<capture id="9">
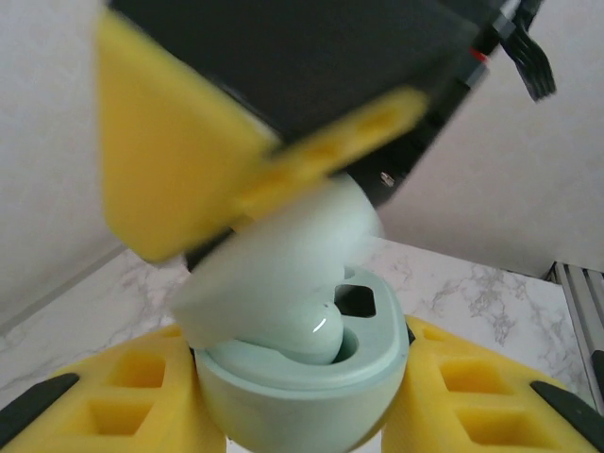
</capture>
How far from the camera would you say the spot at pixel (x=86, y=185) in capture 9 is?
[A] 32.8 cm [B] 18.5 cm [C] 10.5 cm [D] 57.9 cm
D
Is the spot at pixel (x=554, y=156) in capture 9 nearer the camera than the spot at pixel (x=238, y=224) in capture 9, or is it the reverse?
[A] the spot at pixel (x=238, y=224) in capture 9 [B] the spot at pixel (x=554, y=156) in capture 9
A
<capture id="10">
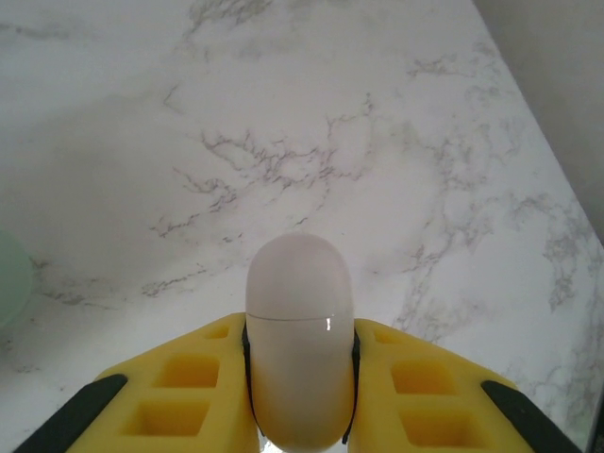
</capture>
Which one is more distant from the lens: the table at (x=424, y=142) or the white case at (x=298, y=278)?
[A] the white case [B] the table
B
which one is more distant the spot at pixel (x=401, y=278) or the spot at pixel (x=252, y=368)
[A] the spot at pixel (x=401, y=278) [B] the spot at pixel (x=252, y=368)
A
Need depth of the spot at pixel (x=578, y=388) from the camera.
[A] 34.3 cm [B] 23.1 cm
A
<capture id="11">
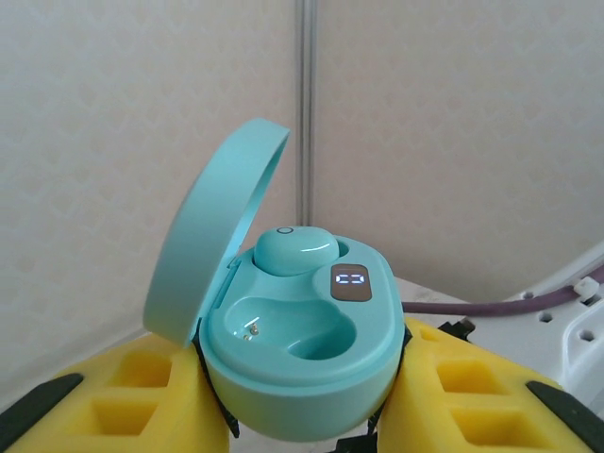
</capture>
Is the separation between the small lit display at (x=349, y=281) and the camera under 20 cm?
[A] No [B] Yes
B
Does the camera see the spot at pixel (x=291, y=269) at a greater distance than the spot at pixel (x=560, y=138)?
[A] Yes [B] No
B
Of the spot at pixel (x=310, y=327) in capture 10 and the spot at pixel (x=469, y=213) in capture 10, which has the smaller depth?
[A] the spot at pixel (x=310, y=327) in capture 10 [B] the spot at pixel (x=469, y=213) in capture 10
A
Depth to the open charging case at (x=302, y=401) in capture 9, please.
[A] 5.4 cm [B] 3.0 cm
A
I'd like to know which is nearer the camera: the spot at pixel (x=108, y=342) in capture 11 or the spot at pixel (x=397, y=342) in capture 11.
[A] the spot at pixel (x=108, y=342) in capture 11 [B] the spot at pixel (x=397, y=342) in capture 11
B
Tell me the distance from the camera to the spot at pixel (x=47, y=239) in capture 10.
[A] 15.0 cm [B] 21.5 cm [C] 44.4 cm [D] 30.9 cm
A
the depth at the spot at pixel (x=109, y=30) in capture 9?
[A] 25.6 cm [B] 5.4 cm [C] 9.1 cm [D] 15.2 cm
B
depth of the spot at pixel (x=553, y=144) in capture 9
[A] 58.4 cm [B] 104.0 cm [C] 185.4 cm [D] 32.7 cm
A
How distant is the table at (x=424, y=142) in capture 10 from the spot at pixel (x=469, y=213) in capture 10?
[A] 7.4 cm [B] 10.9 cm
A
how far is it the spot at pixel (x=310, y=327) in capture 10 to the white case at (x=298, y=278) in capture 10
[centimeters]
0.9 cm
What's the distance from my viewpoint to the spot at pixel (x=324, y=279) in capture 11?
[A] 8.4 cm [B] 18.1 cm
A
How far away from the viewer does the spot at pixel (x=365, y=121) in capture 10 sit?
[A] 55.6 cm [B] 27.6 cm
B
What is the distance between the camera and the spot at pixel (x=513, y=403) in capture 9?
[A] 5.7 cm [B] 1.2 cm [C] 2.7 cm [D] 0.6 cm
A
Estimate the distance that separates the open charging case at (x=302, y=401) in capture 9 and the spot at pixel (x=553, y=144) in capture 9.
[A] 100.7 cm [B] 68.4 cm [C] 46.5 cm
B
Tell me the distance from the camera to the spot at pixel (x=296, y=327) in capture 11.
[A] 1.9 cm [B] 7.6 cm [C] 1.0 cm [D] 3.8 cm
B
